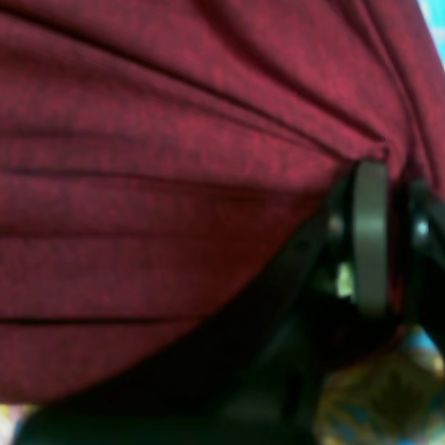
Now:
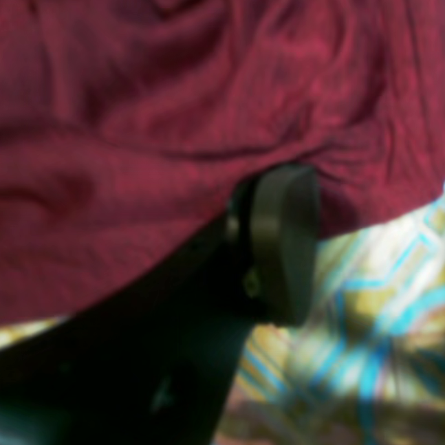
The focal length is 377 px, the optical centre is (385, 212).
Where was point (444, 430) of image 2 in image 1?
out of view
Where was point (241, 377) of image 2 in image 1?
hidden
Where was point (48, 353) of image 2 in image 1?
on the gripper
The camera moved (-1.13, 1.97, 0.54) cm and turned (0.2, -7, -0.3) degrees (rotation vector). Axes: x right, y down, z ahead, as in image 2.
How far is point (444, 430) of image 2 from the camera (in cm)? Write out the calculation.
In image 1: out of view, so can't triangulate
Depth ≈ 12.1 cm
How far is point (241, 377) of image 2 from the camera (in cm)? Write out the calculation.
In image 1: hidden, so can't triangulate
Depth ≈ 12.5 cm
